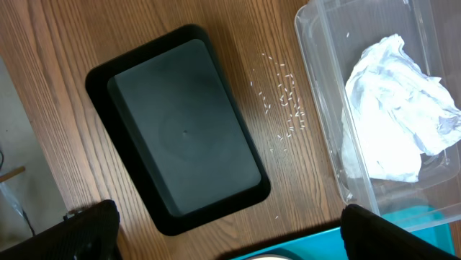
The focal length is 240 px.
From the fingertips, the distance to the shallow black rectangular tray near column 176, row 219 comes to 33.0 cm.
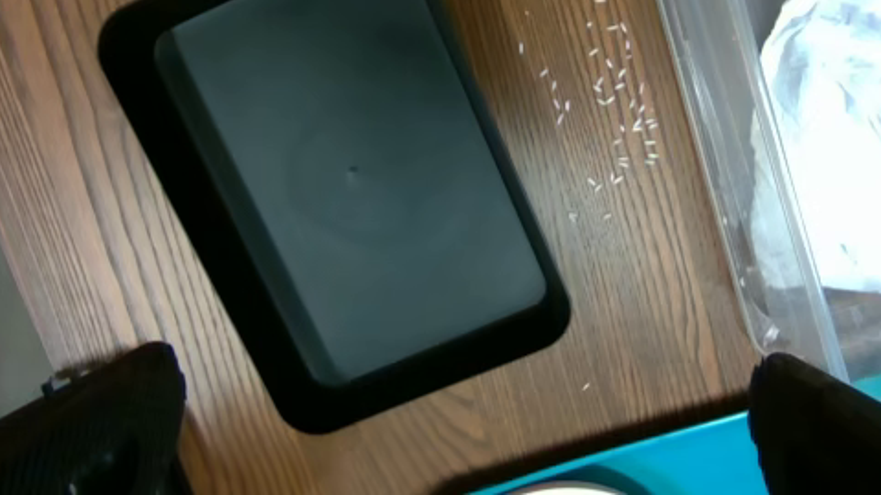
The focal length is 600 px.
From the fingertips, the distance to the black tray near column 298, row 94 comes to 29.9 cm.
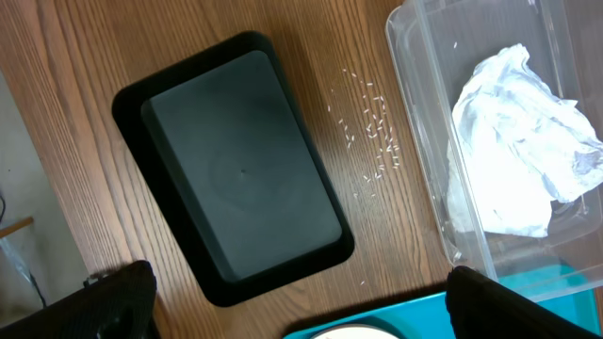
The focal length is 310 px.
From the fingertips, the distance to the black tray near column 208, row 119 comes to 30.6 cm.
